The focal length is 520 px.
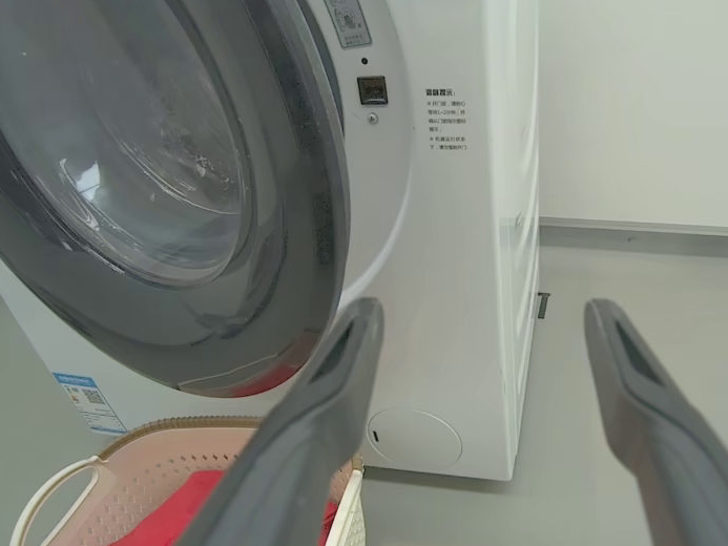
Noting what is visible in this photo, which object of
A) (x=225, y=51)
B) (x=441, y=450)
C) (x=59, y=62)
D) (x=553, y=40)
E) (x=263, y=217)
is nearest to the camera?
(x=225, y=51)

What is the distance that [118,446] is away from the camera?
0.559 meters

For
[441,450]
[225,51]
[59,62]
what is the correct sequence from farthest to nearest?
[441,450]
[59,62]
[225,51]

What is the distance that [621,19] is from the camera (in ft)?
2.423

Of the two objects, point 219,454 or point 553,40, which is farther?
point 553,40

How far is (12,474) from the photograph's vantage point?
0.753 m

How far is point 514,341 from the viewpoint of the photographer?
49.3 centimetres

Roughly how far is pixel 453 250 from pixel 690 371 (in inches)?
19.39

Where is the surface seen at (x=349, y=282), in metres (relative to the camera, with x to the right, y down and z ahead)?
(-0.012, 0.009, 0.481)

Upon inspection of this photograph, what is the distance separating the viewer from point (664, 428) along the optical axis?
0.216ft

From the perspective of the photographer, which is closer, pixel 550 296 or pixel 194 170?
pixel 194 170

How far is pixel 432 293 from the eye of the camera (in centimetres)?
44.1

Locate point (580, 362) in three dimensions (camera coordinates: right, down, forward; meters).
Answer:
(0.315, 0.132, 0.723)

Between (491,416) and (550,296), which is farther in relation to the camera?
(550,296)

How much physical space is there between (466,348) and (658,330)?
0.469 metres

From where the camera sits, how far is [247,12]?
0.258 m

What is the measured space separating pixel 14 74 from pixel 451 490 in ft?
1.903

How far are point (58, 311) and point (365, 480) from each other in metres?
0.363

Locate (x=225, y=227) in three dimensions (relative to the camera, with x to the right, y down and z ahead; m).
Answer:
(-0.124, -0.042, 0.506)

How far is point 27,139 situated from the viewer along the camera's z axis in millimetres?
517

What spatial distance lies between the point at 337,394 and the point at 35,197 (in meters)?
0.533

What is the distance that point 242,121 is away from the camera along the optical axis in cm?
31.4

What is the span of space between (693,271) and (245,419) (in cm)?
80.1
